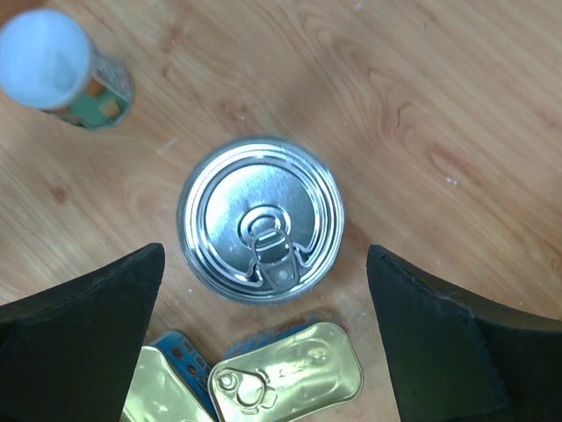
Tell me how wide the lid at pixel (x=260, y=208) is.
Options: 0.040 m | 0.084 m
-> 0.084 m
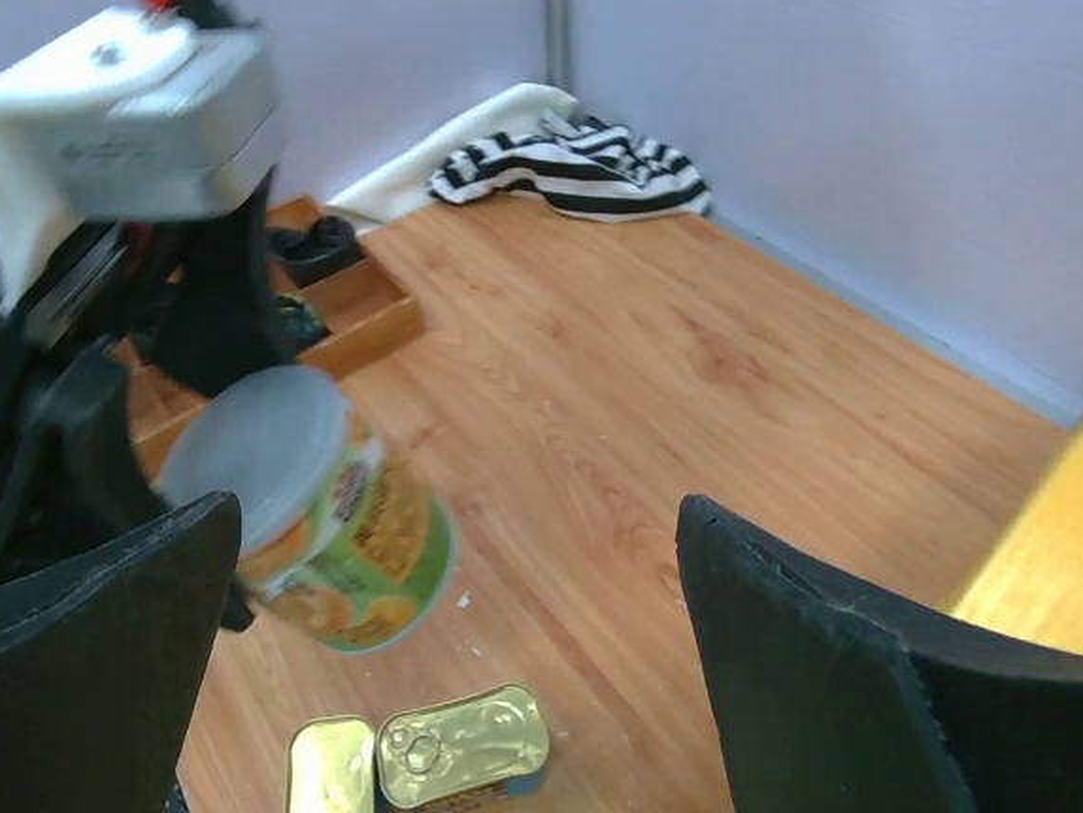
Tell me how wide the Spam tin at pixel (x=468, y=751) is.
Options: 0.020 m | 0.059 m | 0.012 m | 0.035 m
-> 0.059 m
